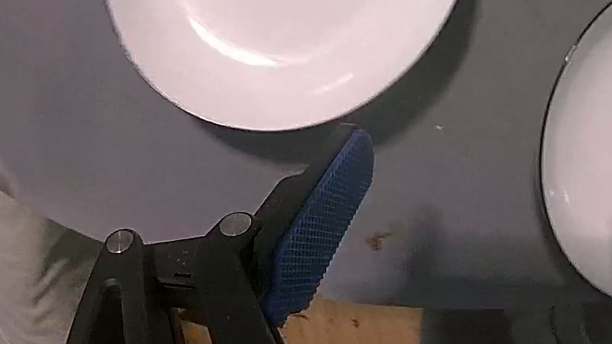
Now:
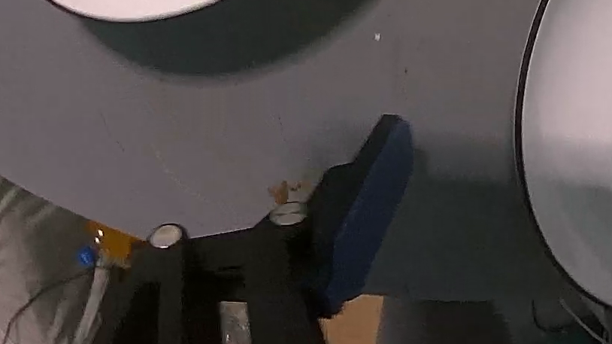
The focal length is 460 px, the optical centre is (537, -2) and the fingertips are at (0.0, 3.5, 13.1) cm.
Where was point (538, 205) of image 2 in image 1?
[567, 248]
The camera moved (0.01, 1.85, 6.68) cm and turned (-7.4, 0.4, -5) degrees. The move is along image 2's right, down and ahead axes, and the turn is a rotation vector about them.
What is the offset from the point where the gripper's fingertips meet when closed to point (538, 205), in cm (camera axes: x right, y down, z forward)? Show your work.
Match in image 1: (567, 248)
Lens distortion: too large to triangulate
Depth ≈ 13.4 cm
Right of the camera ≈ 0.0 cm
Down from the camera ≈ 6.5 cm
From the fingertips = (right, down, depth) − fingertips = (0.0, 6.5, 13.4) − (0.0, 3.5, 13.1) = (0.0, 3.0, 0.3) cm
If I closed now, would that point be between the fingertips? no
